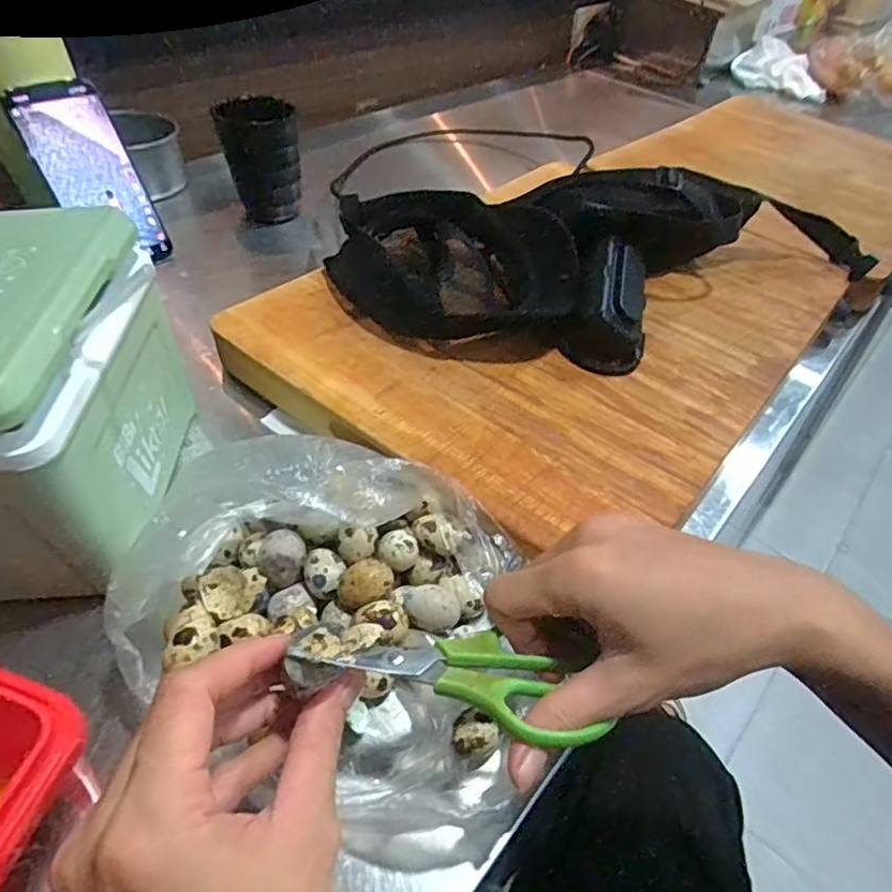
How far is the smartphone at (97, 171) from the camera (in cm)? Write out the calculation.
Edge pixels: (64, 80), (156, 263)
Actual size across the view ≈ 18.1 cm
Size in the image = sqrt((156 - 64)^2 + (263 - 80)^2) = 205 px
Focal length ≈ 620 px
Depth = focal length * actual size / size in the image = 620 * 18.1 / 205 = 54.7 cm
